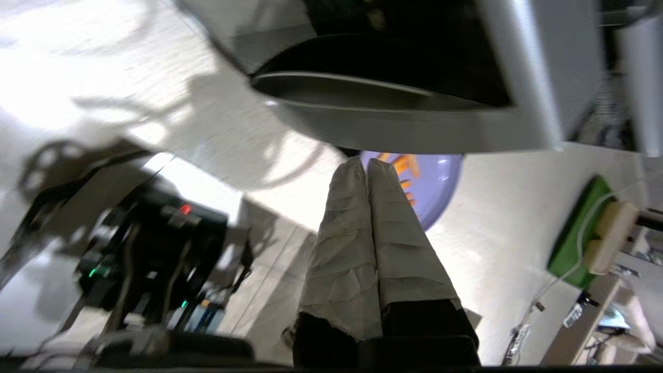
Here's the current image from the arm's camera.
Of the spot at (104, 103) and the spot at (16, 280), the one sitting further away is the spot at (16, 280).
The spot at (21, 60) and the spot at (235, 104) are 153 mm apart.
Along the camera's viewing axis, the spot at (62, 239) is 832 mm out.
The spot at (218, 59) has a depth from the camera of 301 mm.
